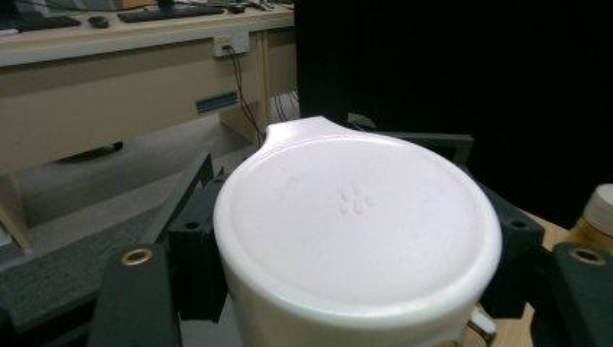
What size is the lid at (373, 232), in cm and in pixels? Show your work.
Real size ~ 6.3 cm
Edge pixels: (224, 191), (495, 267)
Size in pixels = sqrt((495 - 224)**2 + (267 - 191)**2) = 281 px
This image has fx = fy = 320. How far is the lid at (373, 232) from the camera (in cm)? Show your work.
Depth = focal length * real size / size in pixels = 320 * 6.3 / 281 = 7.2 cm
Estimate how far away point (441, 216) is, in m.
0.072
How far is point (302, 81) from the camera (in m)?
1.339
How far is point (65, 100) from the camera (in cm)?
110.7
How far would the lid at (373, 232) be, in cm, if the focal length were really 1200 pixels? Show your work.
Depth = focal length * real size / size in pixels = 1200 * 6.3 / 281 = 26.9 cm
